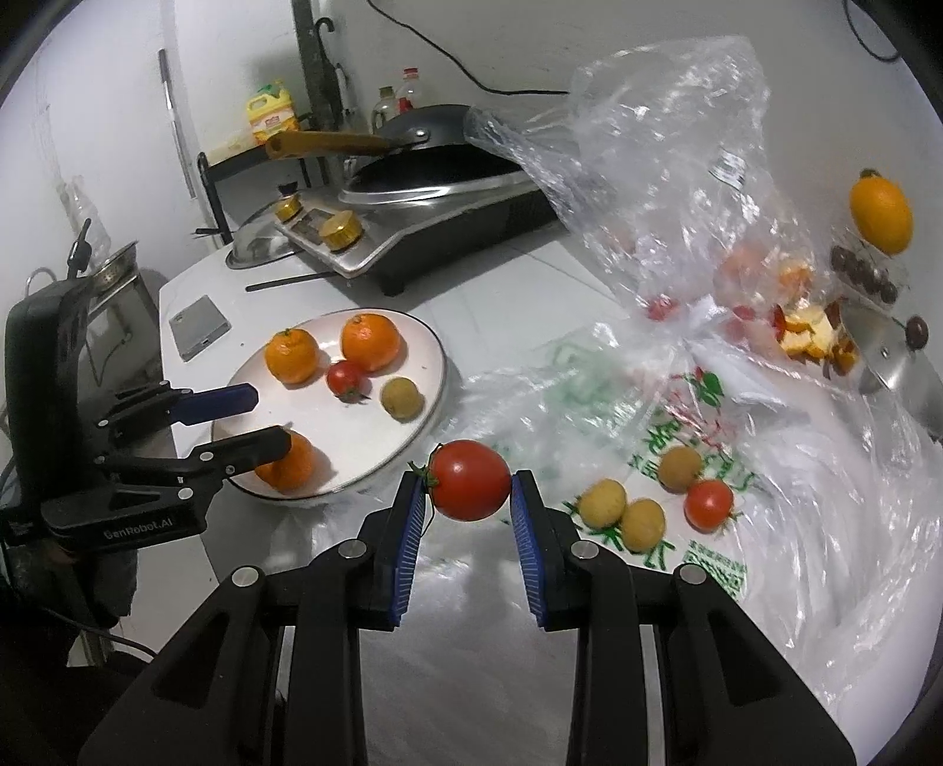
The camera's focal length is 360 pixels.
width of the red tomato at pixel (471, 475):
27 millimeters
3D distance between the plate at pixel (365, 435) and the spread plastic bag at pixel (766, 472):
248 millimeters
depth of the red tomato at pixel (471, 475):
110 millimeters
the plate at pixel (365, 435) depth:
226 millimeters
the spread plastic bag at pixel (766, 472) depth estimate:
149 millimeters
